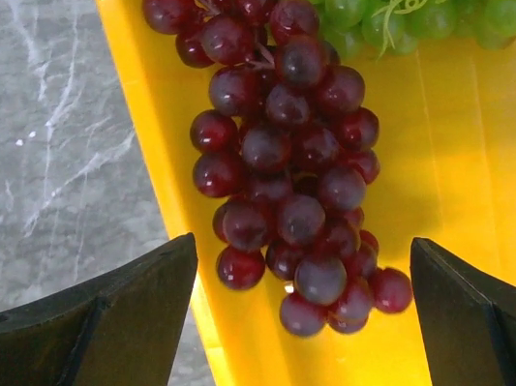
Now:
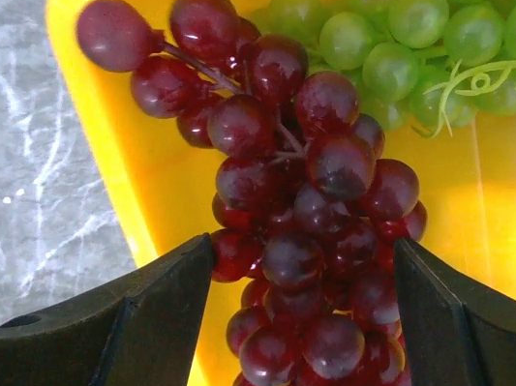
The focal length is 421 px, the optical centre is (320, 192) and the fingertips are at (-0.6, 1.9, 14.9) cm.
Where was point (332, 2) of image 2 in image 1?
out of view
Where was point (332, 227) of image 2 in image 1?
[297, 119]
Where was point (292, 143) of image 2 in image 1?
[267, 57]
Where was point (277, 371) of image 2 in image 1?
[253, 236]
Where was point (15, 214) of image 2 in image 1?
[25, 155]
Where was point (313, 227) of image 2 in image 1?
[281, 119]
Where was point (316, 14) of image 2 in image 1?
out of view
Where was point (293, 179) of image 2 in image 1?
[268, 87]
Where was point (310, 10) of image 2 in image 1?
out of view
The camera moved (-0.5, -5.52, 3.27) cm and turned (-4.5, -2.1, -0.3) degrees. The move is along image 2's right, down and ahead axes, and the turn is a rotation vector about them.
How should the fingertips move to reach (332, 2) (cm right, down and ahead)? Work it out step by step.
Match in image 1: out of view, so can't triangulate
Estimated depth ≈ 14.6 cm
Right of the camera = (x - centre x) * depth / focal length = (332 - 320) * 14.6 / 421 = 0.4 cm
Down from the camera = (y - centre y) * depth / focal length = (2 - 192) * 14.6 / 421 = -6.6 cm
Offset = (right, down, depth) - fingertips = (0.4, -6.6, 14.6) - (-0.6, 1.9, 14.9) = (1.0, -8.5, -0.3) cm
Is that point where the fingertips would close? no
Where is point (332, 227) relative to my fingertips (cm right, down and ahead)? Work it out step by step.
Match in image 1: (297, 119)
Lens distortion: small
With the camera's turn undone = (297, 119) rotated by (4.5, 2.1, 0.3) degrees = (313, 84)
Disparity in y = 84 - 227 = -143 px
Pixels from centre = 84 - 192 = -108 px
Depth = (focal length * move down - pixels from centre * move ahead) / disparity = (421 * (-5.52) - (-108) * 3.27) / (-143) = (-2323.92 - (-353.16)) / (-143) = -1970.76 / (-143) = 13.8 cm
Right of the camera = (x - centre x) * depth / focal length = (332 - 320) * 13.8 / 421 = 0.4 cm
Down from the camera = (y - centre y) * depth / focal length = (227 - 192) * 13.8 / 421 = 1.1 cm
Offset = (right, down, depth) - fingertips = (0.4, 1.1, 13.8) - (-0.6, 1.9, 14.9) = (1.0, -0.8, -1.1) cm
Is that point where the fingertips would close? maybe
